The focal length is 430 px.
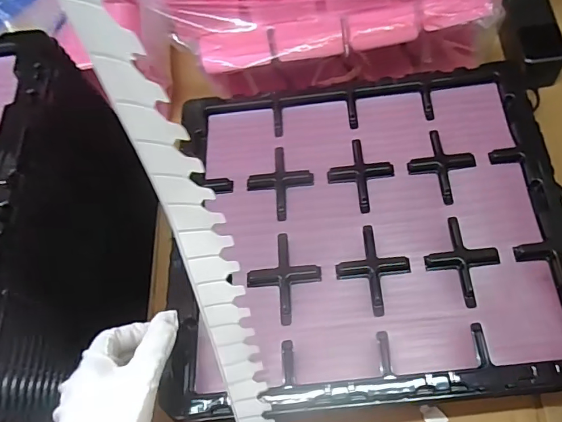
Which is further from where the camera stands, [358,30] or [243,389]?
[358,30]

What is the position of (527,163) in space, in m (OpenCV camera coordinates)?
(0.243, -0.047, 0.404)

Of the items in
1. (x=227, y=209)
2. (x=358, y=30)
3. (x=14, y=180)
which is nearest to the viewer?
(x=14, y=180)

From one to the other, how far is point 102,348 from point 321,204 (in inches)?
8.94

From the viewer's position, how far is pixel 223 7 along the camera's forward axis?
48.3cm

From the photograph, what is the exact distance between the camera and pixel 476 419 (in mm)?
380

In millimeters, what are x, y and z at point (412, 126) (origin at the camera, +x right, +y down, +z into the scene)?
(143, -89, 459)

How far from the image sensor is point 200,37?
19.28 inches

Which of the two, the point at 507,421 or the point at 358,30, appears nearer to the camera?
the point at 507,421

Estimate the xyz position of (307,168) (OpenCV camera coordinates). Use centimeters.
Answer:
(3.0, -4.2, 45.3)

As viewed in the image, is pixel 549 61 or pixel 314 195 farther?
pixel 549 61

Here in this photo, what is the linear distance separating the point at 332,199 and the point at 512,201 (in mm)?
175

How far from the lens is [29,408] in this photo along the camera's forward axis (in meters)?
0.325

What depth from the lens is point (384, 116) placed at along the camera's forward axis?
1.558ft

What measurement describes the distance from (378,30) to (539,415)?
43.5cm

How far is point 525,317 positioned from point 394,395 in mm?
133

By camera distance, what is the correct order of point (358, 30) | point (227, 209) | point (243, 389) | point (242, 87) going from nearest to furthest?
point (243, 389) → point (227, 209) → point (358, 30) → point (242, 87)

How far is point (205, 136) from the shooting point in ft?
1.620

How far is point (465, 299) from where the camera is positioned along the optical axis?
0.359 meters

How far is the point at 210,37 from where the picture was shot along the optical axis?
48.4cm

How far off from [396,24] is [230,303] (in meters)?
0.372

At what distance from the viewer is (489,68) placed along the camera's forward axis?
0.460m

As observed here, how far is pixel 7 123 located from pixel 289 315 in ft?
0.895
